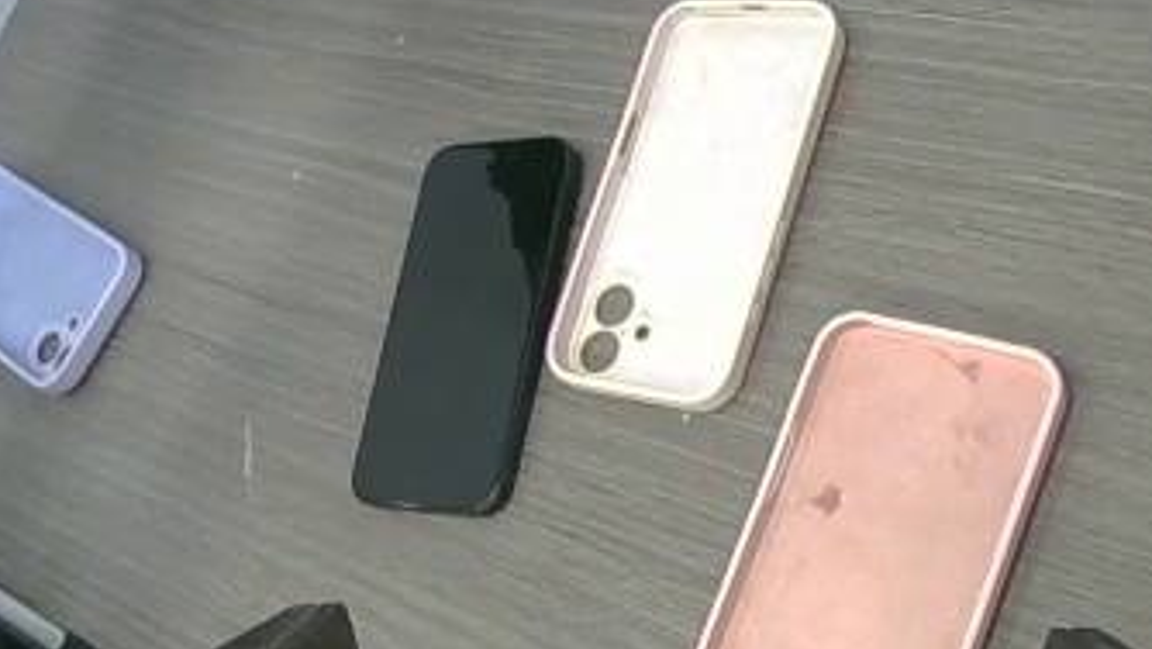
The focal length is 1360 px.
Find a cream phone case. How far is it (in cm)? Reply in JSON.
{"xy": [694, 201], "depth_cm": 48.1}
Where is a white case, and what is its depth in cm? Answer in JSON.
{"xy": [5, 264], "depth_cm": 64.8}
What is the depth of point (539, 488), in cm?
47.8
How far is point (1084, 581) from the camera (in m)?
0.384
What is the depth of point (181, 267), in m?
0.598
